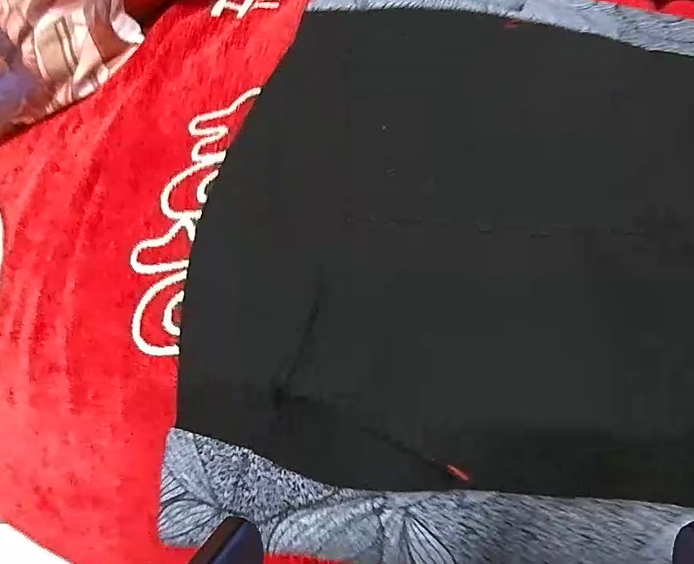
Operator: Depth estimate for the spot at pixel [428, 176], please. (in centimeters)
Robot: 20.4
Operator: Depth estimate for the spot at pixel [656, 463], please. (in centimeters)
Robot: 13.6
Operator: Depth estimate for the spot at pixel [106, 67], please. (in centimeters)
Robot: 33.9
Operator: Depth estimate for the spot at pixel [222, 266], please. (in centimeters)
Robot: 21.0
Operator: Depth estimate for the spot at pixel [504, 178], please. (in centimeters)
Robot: 19.6
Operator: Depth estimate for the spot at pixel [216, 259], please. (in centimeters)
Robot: 21.3
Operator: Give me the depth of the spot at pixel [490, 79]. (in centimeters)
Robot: 22.2
